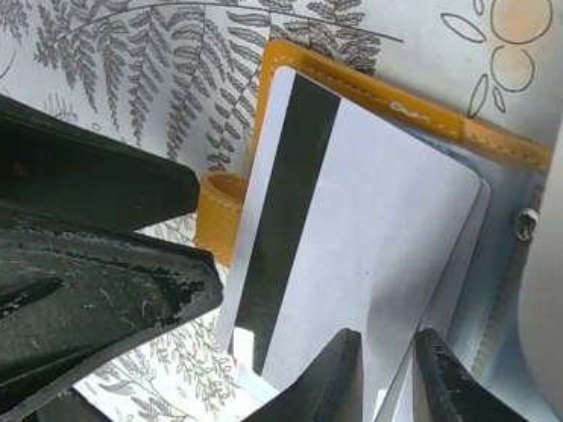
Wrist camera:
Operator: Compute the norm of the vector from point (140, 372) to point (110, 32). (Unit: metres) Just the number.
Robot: 0.128
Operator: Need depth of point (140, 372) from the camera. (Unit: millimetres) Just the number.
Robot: 267
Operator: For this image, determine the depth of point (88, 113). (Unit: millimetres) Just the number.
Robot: 244
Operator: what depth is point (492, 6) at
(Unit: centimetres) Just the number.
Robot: 12.6
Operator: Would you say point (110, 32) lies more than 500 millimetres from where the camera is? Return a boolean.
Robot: False
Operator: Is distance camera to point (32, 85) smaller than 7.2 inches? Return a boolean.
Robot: False
